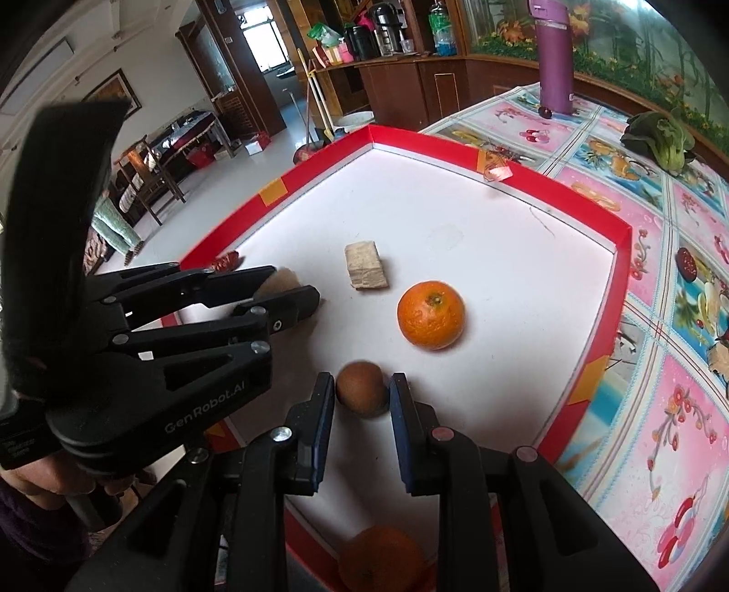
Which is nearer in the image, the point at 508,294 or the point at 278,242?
the point at 508,294

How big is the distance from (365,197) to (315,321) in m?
0.116

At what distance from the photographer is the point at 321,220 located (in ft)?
0.699

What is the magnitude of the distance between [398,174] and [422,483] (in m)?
0.233

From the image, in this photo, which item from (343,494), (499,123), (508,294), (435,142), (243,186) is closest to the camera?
(343,494)

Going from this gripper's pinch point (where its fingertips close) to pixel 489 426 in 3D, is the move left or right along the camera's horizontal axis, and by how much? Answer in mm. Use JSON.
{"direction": "right", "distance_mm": 57}

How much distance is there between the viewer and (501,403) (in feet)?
0.375

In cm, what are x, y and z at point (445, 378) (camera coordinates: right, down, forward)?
(4.0, 3.4, 12.8)

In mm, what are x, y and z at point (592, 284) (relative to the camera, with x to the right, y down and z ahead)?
(146, -15, 132)

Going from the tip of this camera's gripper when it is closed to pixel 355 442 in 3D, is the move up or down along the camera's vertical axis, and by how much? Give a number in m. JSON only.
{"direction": "down", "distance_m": 0.026}

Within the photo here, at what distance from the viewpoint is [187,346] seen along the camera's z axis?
8.9cm

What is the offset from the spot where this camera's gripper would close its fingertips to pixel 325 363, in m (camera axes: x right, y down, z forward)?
(-0.020, -0.007, 0.017)

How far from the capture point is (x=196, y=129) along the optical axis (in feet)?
7.722

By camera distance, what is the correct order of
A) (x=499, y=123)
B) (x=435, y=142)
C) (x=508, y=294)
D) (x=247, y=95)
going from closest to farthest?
(x=508, y=294) → (x=435, y=142) → (x=499, y=123) → (x=247, y=95)

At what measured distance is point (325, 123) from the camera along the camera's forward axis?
5.667 ft

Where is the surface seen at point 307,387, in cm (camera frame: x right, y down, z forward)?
(-2.8, 4.1, 14.1)

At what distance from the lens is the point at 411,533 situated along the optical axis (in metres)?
0.091

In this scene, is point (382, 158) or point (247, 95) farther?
point (247, 95)

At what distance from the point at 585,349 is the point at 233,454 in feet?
0.544

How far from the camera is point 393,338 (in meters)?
0.145

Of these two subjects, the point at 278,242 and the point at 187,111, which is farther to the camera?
the point at 187,111

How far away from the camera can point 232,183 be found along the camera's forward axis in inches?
89.83

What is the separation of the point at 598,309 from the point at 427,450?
0.455ft

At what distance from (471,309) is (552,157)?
9.06 inches

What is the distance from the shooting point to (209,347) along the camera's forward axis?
9.5cm

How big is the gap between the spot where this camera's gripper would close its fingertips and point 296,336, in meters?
0.053

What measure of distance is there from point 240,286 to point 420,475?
0.445ft
